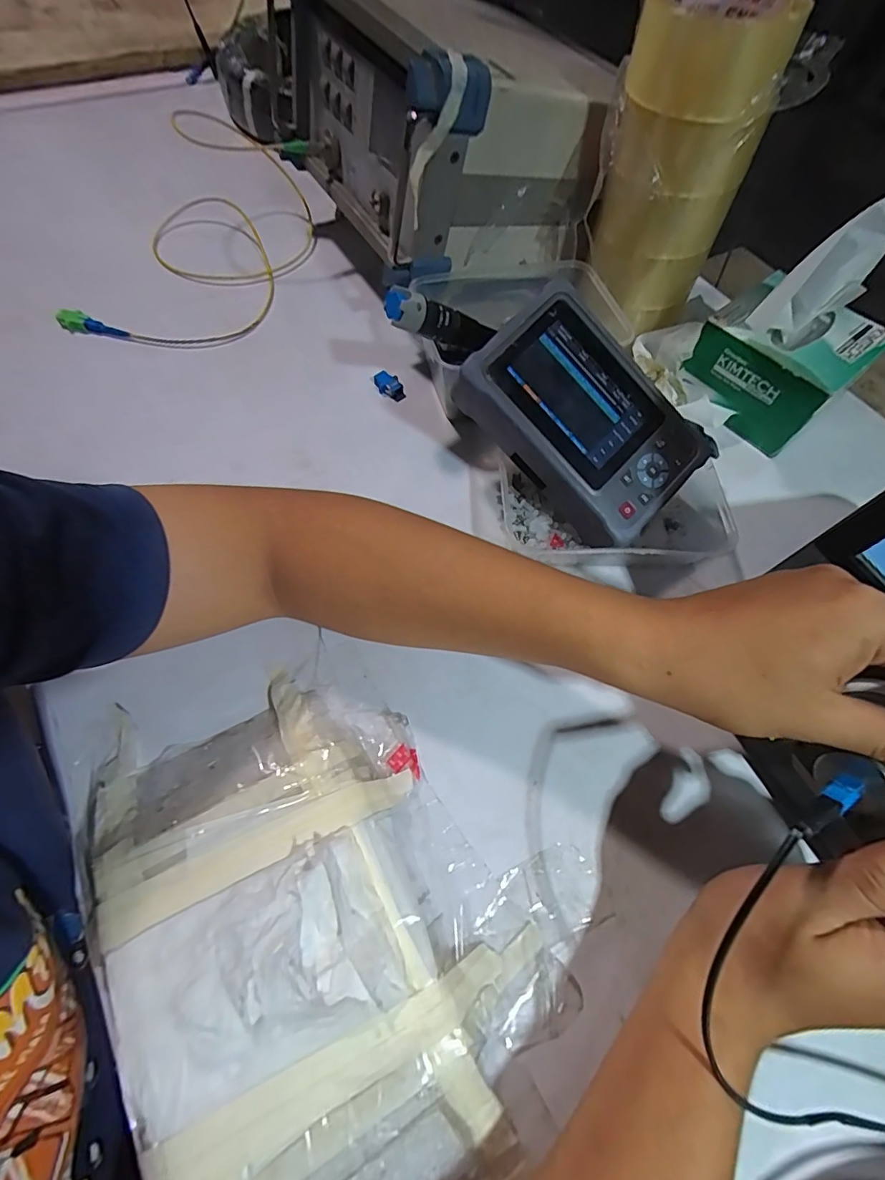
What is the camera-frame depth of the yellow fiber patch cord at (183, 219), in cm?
48.4
